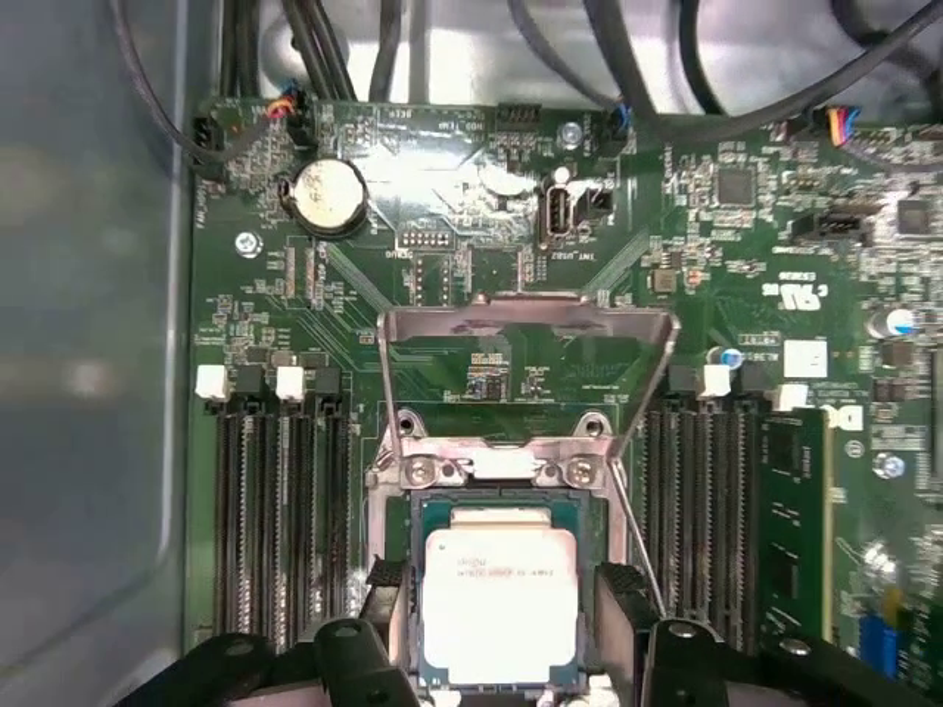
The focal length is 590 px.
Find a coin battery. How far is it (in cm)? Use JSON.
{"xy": [327, 196], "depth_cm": 16.8}
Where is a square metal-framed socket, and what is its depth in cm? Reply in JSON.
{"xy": [501, 469], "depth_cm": 16.9}
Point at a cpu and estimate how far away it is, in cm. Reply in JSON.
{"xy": [501, 597], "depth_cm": 16.6}
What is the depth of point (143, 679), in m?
0.152
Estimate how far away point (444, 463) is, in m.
0.169
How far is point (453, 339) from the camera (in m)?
0.175
